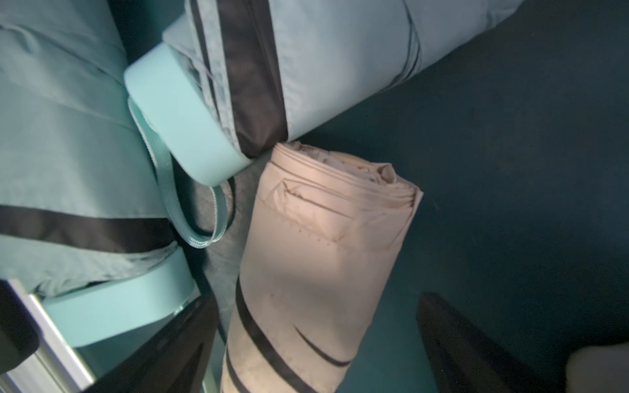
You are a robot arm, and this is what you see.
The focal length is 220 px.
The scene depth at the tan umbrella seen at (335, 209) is 7 centimetres.
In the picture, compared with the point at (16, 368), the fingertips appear higher.
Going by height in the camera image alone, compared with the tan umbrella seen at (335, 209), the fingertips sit lower.
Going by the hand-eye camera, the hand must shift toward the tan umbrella up.
